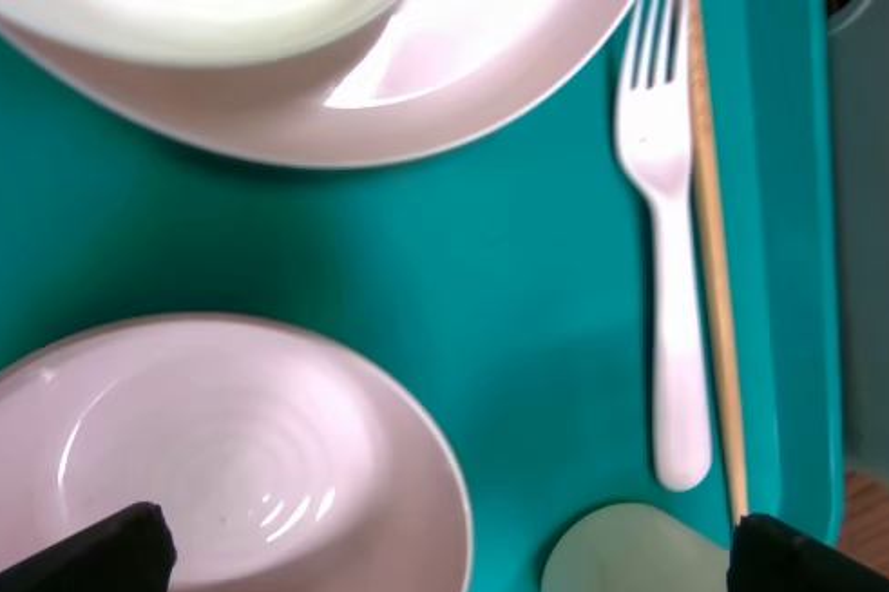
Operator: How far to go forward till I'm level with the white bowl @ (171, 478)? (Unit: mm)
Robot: Around 60 mm to go.
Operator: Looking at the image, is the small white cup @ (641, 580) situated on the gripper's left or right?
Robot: Right for the small white cup @ (641, 580).
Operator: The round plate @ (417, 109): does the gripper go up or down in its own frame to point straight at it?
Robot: Move up.
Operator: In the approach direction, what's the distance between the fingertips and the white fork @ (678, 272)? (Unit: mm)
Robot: Close to 107 mm.
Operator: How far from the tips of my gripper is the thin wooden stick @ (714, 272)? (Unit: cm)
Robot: 14.4 cm.
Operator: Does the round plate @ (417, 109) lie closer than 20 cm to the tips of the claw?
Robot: Yes
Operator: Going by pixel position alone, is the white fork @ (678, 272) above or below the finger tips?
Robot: The white fork @ (678, 272) appears above the finger tips in the image.
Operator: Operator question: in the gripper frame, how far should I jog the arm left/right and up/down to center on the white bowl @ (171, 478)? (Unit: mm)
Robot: Go 79 mm to the left and 40 mm down.
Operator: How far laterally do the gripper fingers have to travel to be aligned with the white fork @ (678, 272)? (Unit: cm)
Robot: My estimate is 7.3 cm to the right.
